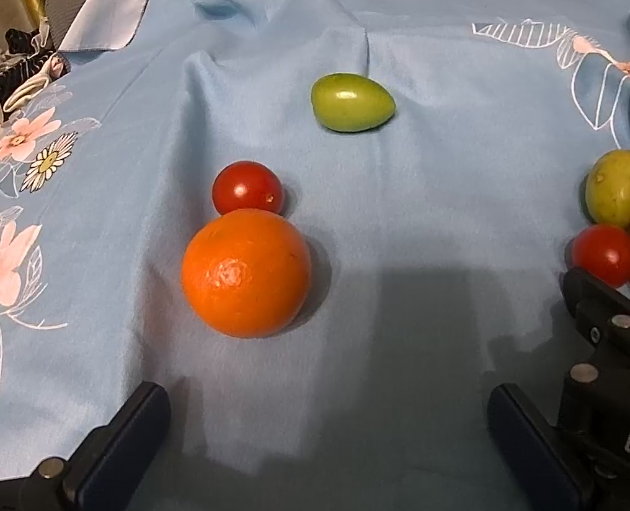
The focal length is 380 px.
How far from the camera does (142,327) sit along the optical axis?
0.376ft

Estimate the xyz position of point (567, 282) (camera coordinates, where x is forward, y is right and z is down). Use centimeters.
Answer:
(11.7, 9.2, 0.8)

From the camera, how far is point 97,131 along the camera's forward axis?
263 mm

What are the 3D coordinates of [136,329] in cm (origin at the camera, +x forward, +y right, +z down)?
(11.3, -5.9, 2.3)

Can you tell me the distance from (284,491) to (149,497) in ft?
0.153

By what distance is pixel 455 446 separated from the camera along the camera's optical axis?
98 mm

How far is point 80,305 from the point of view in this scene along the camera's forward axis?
0.159 m

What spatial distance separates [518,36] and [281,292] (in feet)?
0.803

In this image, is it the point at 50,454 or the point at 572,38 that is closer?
the point at 50,454

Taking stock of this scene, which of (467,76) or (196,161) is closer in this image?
(196,161)

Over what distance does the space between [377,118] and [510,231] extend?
0.289ft

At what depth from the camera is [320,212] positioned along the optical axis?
168 mm

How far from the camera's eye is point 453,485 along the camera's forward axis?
9.0cm

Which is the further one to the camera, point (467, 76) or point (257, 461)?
point (467, 76)

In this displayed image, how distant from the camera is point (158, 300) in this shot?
0.125 m

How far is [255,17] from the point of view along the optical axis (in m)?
0.321

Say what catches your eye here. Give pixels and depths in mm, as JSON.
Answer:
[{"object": "red tomato", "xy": [248, 186], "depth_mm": 151}, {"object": "green fruit", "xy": [350, 100], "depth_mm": 178}, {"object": "blue floral cloth", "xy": [394, 220], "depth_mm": 158}]

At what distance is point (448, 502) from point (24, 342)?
0.652 ft
